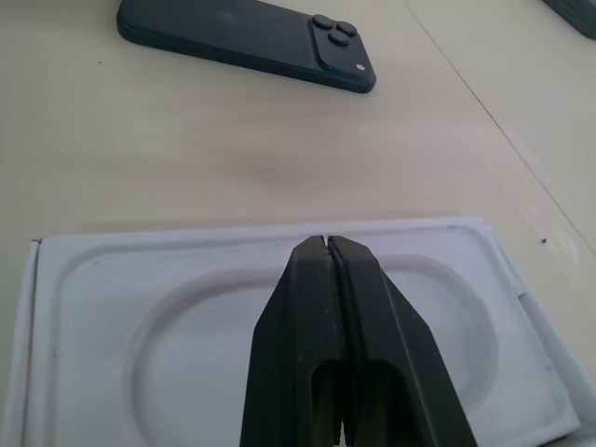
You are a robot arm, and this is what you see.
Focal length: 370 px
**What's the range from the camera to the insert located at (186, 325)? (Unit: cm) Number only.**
12.0

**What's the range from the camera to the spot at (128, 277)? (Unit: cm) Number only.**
12.2

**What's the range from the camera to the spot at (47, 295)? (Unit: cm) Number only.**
11.2

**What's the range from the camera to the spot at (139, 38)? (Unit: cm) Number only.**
20.1

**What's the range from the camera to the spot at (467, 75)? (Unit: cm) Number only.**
31.2

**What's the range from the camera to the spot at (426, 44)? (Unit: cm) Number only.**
32.2

